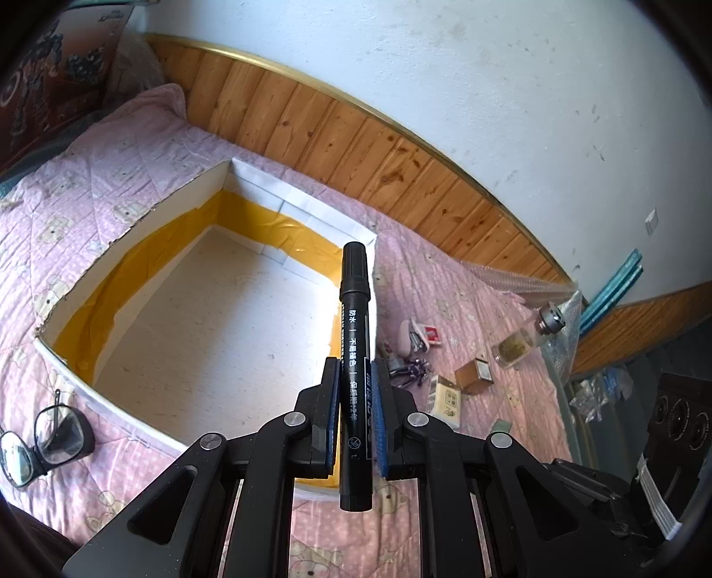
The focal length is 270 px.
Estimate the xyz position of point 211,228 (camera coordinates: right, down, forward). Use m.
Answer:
(-0.208, -0.097, 0.359)

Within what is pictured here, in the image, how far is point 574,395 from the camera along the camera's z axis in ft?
3.988

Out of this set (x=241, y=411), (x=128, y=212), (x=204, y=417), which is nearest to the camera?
(x=204, y=417)

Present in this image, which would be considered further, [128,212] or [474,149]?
[474,149]

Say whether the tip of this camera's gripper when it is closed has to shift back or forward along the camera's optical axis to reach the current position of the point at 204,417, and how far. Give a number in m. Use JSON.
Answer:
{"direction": "forward", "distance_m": 0.085}

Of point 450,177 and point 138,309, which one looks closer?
point 138,309

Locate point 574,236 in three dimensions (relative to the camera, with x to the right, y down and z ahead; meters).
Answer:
(0.757, -0.198, 0.693)

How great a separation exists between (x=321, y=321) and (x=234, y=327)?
12.1 cm

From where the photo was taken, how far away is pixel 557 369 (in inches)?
33.74

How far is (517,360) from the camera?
1.812ft

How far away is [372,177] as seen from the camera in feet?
2.109

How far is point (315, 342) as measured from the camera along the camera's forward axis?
0.346 m

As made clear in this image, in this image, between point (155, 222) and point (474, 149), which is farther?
point (474, 149)

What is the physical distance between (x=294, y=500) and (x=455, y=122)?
75.2 cm

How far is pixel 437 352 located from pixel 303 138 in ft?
1.839

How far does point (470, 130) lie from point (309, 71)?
0.405 meters

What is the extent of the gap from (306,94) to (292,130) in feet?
0.322

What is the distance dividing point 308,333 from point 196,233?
202mm

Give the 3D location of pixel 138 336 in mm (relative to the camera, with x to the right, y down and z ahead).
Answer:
(-223, 44, 220)

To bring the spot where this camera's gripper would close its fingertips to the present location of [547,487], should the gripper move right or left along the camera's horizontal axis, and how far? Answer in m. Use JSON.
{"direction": "right", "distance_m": 0.049}

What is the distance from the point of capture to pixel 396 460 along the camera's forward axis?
6.6cm

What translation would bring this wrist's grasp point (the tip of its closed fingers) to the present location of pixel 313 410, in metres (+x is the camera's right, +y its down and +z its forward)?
(-0.013, 0.004, -0.044)

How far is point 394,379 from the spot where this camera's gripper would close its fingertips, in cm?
26.6

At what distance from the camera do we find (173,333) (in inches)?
9.73

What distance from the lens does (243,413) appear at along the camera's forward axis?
0.789ft

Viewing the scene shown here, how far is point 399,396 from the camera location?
0.094 metres

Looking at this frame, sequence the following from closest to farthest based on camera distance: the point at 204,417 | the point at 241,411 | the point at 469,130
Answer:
the point at 204,417 < the point at 241,411 < the point at 469,130
